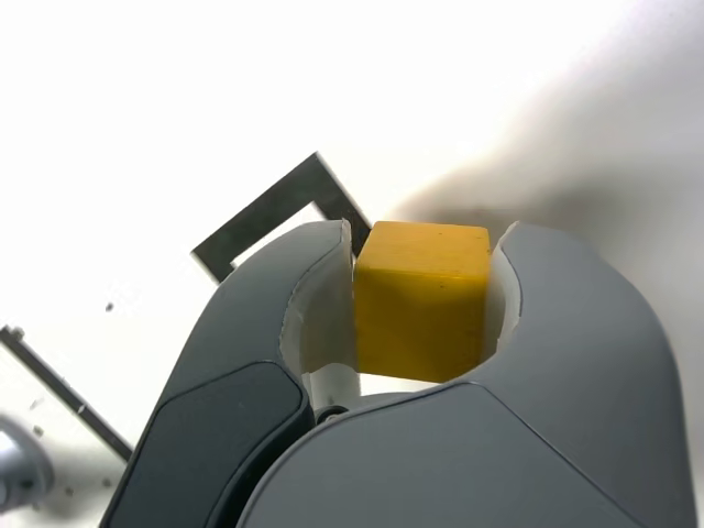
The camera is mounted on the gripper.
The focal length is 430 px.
[request] Estimate the distance between the camera and the surface at (76, 493). Give it in millimeters. Reply in plain English.
[reply] The range from the camera to the surface at (76, 493) is 378 millimeters.
[request] Compute the depth of the surface at (149, 351) in camera coordinates. Give it in millimeters. Reply in plain English.
[reply] In camera coordinates, the surface at (149, 351) has a depth of 287 millimeters.
[request] Please compare the surface at (376, 43) and the surface at (175, 349) and say which is nearer to the camera. Reply in plain English.
[reply] In the comparison between the surface at (376, 43) and the surface at (175, 349), the closer to the camera is the surface at (376, 43).
[request] What's the camera's distance to the surface at (658, 273) (millimeters)? Reply in plain English.
[reply] The surface at (658, 273) appears at a camera distance of 195 millimeters.
[request] Give the 3D distance separating the surface at (103, 440) and the surface at (149, 351). Give it in millimeters. Reply in plain English.
[reply] Going straight from the surface at (103, 440) to the surface at (149, 351) covers 114 millimeters.
